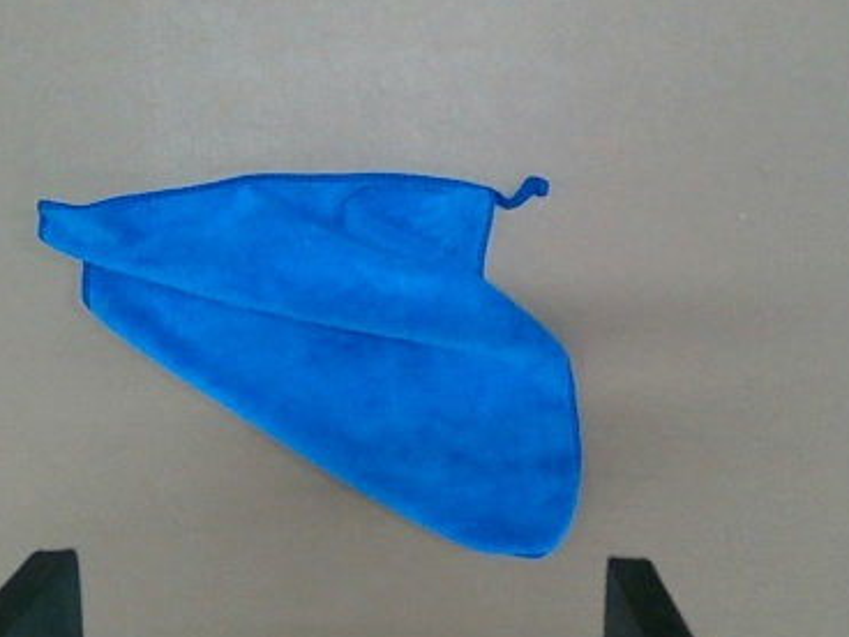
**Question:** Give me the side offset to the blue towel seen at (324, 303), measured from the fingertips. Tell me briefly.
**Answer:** Something like 3.7 cm to the left.

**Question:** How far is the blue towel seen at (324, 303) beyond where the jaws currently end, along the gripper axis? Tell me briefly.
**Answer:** Around 37.8 cm to go.

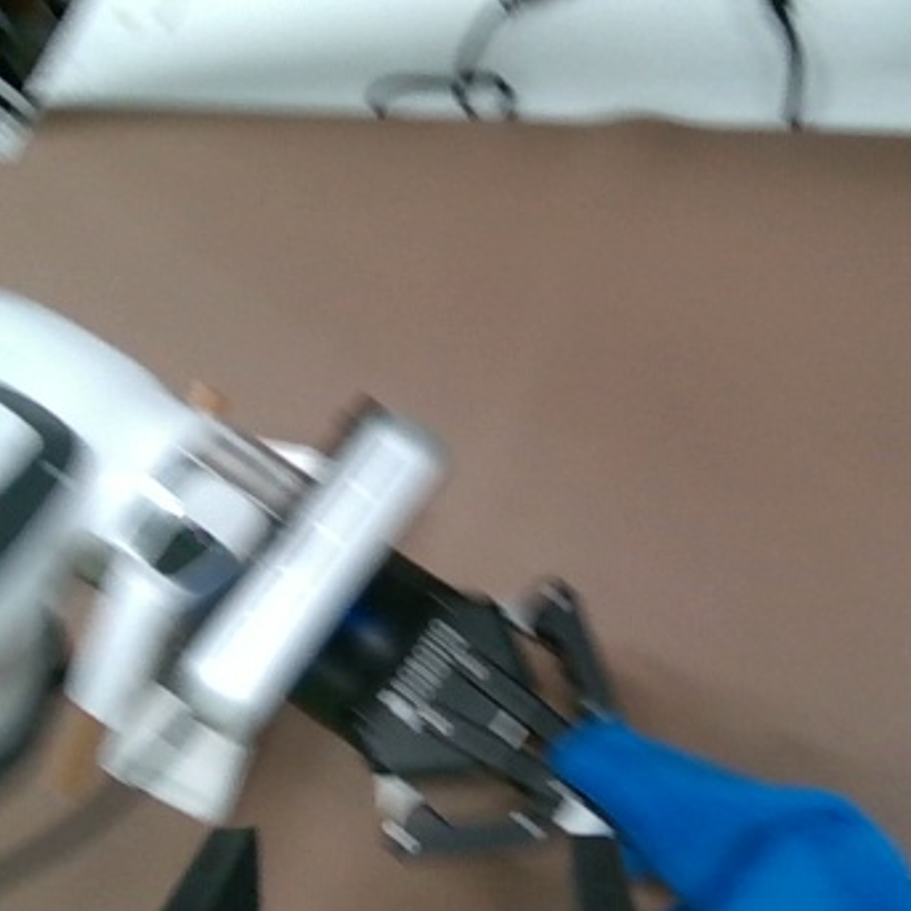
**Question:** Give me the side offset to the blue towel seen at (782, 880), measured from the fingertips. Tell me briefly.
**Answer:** Something like 9.8 cm to the right.

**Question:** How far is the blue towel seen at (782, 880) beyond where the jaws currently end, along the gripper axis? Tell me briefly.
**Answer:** Around 12.6 cm to go.

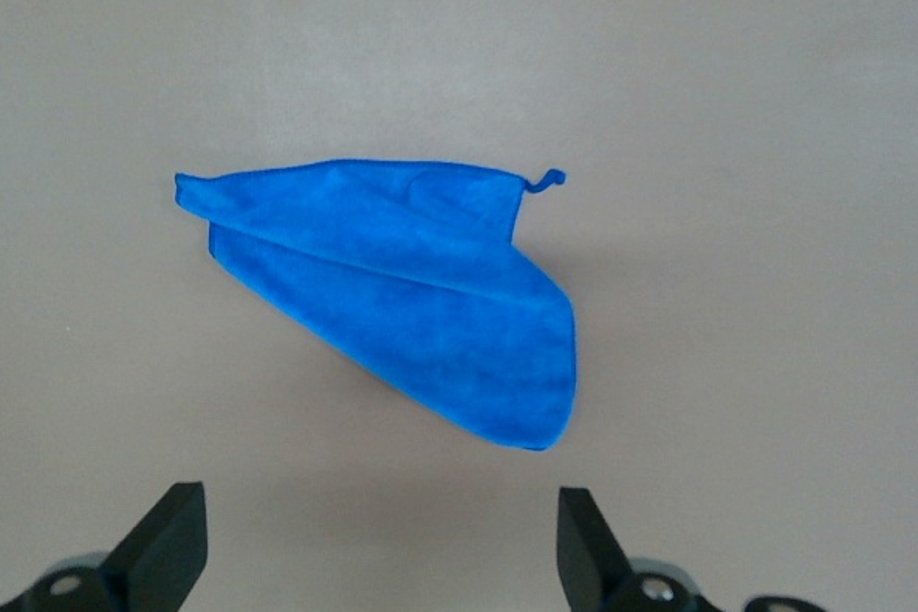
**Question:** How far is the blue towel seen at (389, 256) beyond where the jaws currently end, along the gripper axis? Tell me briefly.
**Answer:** Around 32.5 cm to go.

